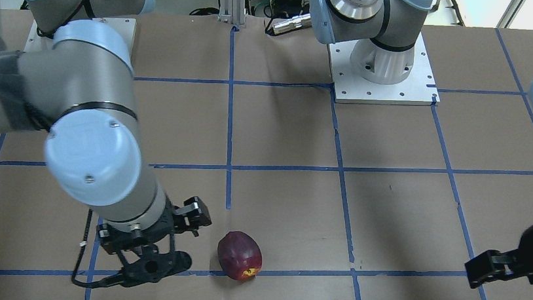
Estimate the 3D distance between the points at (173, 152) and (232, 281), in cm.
32.3
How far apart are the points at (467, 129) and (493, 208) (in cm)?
20.8
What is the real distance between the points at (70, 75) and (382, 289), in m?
0.646
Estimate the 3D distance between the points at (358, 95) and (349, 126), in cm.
9.2
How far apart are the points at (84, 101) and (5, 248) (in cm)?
56.1
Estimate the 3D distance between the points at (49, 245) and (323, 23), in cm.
69.5
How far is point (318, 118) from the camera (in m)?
1.048
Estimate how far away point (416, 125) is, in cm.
105.2
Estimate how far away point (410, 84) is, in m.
1.100
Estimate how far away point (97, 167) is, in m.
0.389
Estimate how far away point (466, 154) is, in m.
1.021
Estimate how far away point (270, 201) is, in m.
0.940
